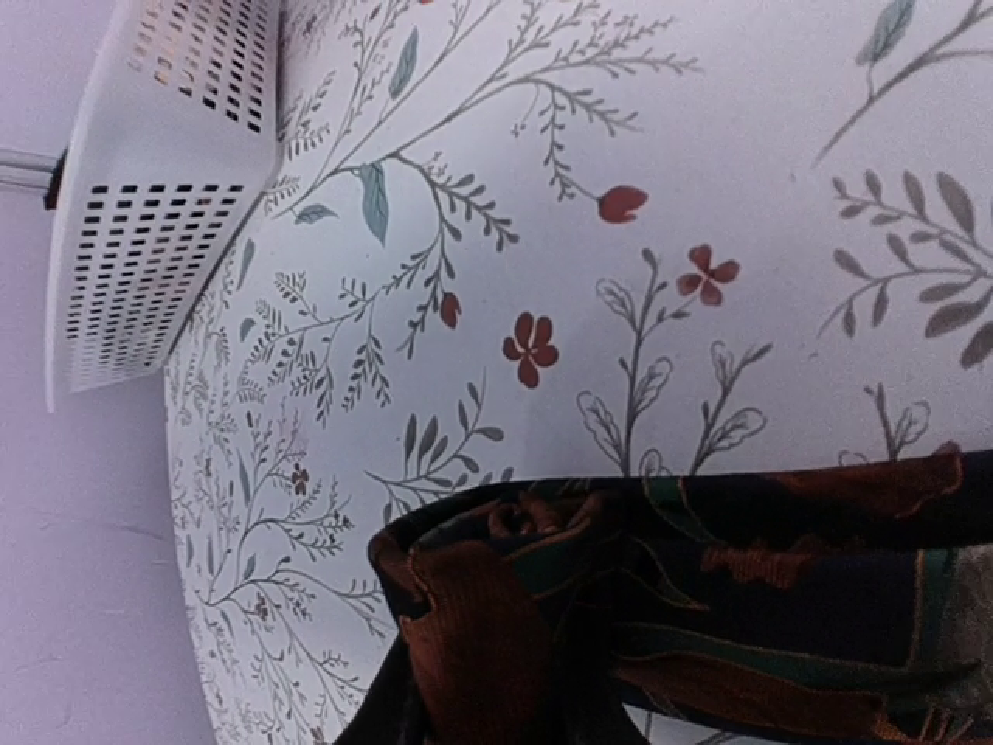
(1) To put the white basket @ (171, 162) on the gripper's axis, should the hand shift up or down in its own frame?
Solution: Up.
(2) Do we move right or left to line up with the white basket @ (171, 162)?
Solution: Left.
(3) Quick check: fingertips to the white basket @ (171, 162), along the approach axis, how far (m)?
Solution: 0.147 metres.
